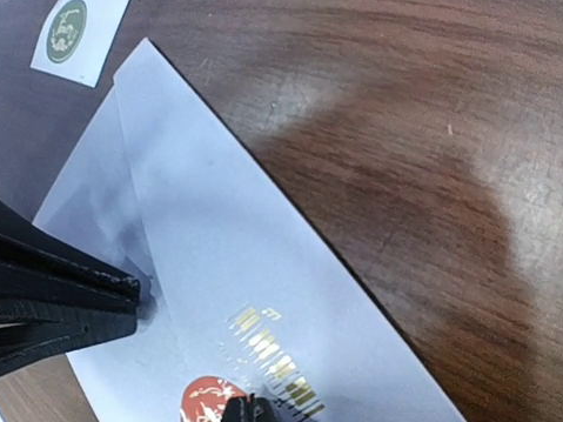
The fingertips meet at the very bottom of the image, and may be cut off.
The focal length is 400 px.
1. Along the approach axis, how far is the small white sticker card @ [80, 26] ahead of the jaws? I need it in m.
Looks like 0.116 m.
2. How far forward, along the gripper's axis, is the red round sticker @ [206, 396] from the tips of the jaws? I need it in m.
Roughly 0.011 m ahead of the tips.
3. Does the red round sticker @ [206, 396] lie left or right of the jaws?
Left, I think.
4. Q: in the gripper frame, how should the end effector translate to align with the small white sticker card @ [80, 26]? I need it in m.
About 0.076 m to the left and 0.097 m up.
